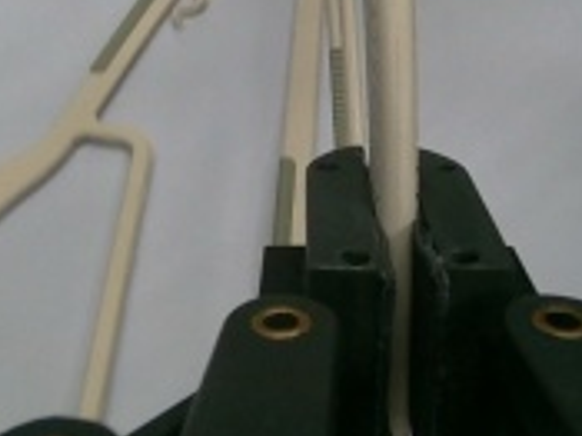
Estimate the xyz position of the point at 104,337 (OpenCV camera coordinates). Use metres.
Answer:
(-0.055, 0.035, 0.218)

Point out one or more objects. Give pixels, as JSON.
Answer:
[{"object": "cream hanger", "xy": [390, 1]}]

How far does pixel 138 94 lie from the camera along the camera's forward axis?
10.67 inches

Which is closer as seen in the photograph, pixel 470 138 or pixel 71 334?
pixel 71 334

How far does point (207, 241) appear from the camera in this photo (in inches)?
9.59

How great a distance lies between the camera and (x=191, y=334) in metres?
0.225

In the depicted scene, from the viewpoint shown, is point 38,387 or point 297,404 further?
point 38,387

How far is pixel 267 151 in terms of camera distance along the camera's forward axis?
0.269 meters

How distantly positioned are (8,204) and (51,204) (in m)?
0.013

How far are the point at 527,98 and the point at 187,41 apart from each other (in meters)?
0.149

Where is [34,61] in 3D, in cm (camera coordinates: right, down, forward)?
(-9.6, -5.9, 26.9)

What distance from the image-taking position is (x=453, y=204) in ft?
0.304

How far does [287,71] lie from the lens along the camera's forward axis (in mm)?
293

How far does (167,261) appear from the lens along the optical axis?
237 mm

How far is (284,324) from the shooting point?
7.7 centimetres

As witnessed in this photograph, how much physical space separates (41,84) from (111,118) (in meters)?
0.029

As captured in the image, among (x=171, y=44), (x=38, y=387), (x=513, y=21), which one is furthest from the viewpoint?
(x=513, y=21)
